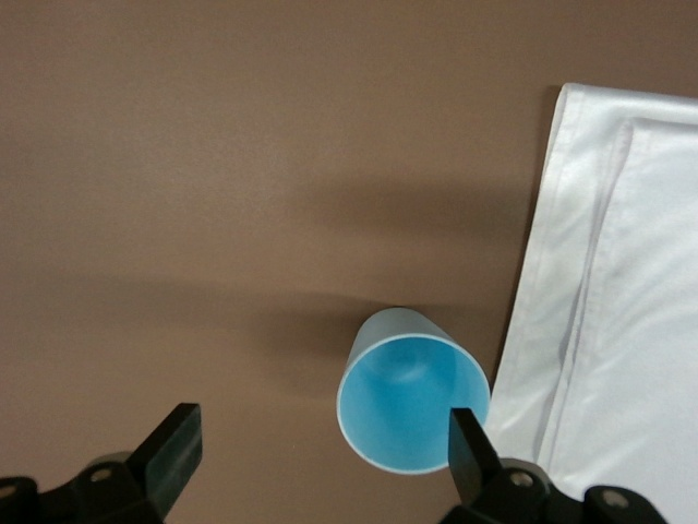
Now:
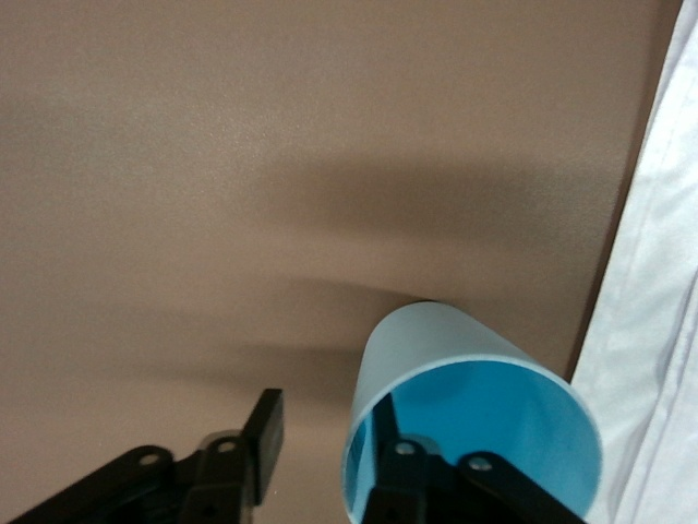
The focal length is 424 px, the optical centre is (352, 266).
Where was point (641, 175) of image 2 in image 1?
[538, 220]
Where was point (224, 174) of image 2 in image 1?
[259, 223]
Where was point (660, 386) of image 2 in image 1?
[561, 365]
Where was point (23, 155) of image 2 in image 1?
[126, 212]
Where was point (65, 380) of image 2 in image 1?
[147, 365]
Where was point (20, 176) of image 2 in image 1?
[123, 226]
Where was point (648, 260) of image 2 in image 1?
[547, 276]
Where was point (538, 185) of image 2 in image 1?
[469, 227]
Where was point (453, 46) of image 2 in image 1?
[409, 138]
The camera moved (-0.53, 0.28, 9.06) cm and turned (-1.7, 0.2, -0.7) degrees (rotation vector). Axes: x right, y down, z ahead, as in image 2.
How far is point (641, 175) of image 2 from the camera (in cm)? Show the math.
Match in image 1: (538, 220)
Lens distortion: small
Without the rotation = (538, 220) rotated by (1.7, -0.2, 0.7) degrees = (538, 210)
Parallax in x = 538 - 641 = -103 px
Pixels from centre = 538 - 352 = 186 px
Depth = (focal length * move right - pixels from centre * move ahead) / parallax = (424 * (-0.53) - 186 * 9.06) / (-103) = (-224.72 - 1685.16) / (-103) = -1909.88 / (-103) = 18.5 cm
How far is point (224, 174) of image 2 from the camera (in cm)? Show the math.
Match in image 1: (259, 223)
Lens distortion: small
Without the rotation = (259, 223) rotated by (1.7, -0.2, 0.7) degrees = (258, 209)
Parallax in y = 209 - 174 = 35 px
Pixels from centre = 209 - 266 = -57 px
Depth = (focal length * move down - pixels from centre * move ahead) / parallax = (424 * 0.28 - (-57) * 9.06) / 35 = (118.72 - (-516.42)) / 35 = 635.14 / 35 = 18.1 cm
